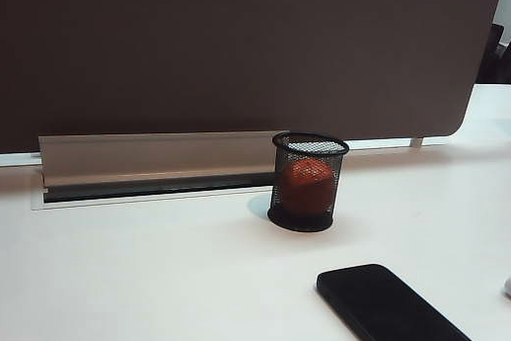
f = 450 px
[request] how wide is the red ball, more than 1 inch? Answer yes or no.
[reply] Yes
